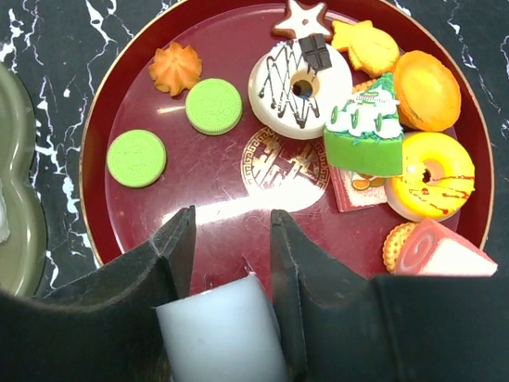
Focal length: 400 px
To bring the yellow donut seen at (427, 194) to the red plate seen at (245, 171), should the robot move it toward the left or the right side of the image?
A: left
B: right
A
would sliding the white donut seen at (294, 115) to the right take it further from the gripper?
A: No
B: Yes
B
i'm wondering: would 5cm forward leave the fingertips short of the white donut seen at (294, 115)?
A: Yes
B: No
A
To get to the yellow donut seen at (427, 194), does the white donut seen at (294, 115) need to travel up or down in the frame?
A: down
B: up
A
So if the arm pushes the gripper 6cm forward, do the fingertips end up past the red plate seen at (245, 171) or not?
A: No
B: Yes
A
